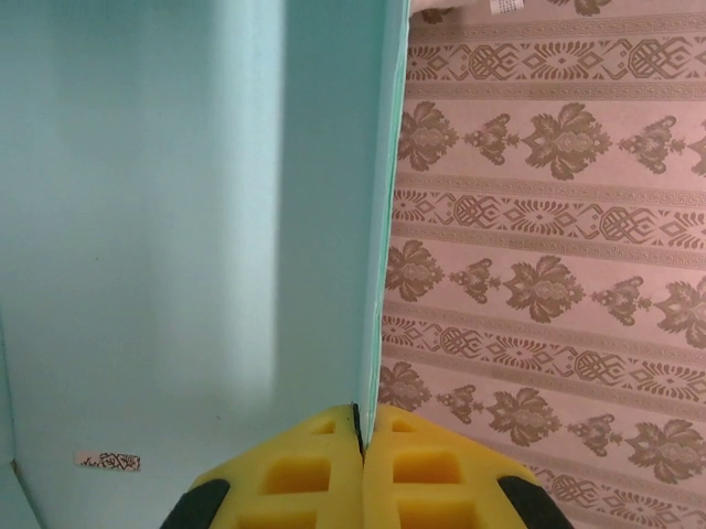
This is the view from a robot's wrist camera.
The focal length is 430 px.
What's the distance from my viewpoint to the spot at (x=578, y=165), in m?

0.395 m

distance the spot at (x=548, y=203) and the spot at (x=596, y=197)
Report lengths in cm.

4.1 cm

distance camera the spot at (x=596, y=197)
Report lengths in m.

0.395 m

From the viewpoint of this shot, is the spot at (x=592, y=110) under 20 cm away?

Nope

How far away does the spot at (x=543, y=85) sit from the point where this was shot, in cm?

39.3 cm

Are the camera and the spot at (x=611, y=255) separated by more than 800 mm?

Nope

